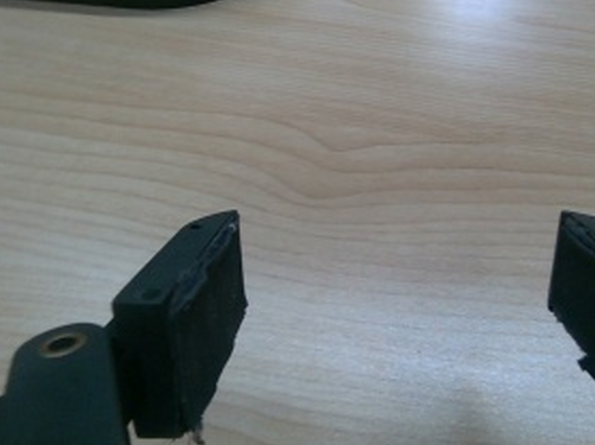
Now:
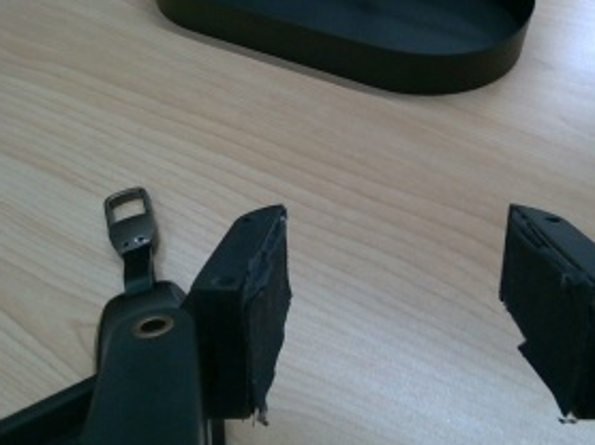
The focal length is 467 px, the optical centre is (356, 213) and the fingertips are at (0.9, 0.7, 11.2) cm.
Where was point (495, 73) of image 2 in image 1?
out of view
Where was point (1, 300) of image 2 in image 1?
out of view
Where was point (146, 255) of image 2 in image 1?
out of view
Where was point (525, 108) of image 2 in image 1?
out of view
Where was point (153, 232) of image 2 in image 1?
out of view
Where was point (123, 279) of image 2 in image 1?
out of view
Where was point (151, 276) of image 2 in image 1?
out of view
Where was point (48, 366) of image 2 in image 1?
out of view
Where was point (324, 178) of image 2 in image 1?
[67, 116]
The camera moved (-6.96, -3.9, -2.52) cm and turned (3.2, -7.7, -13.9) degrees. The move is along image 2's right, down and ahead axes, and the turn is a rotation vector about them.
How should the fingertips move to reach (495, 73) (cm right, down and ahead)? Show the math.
Match in image 1: out of view, so can't triangulate
Depth ≈ 29.6 cm
Right of the camera = (x - centre x) × depth / focal length = (495 - 356) × 29.6 / 467 = 8.8 cm
Down from the camera = (y - centre y) × depth / focal length = (73 - 213) × 29.6 / 467 = -8.9 cm
From the fingertips = (right, down, depth) - fingertips = (8.8, -8.9, 29.6) - (0.9, 0.7, 11.2) = (7.9, -9.6, 18.4) cm
Is that point where the fingertips would close? no
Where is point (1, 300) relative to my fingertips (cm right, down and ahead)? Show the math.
Match in image 1: out of view, so can't triangulate
Depth ≈ 20.1 cm
Right of the camera ≈ -15.5 cm
Down from the camera ≈ 3.8 cm
From the fingertips = (right, down, depth) - fingertips = (-15.5, 3.8, 20.1) - (0.9, 0.7, 11.2) = (-16.4, 3.1, 8.9) cm
Is that point where the fingertips would close? no
